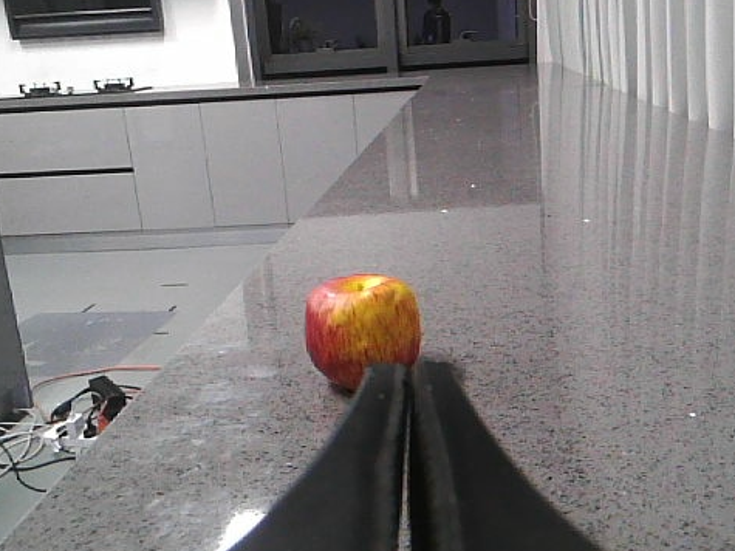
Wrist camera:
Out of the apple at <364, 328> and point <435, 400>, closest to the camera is point <435, 400>.
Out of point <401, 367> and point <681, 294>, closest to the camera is point <401, 367>.
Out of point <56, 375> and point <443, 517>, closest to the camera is point <443, 517>.
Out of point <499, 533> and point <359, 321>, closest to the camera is point <499, 533>.
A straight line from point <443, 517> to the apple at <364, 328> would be 364 millimeters long.
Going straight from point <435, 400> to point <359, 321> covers 337 millimeters.
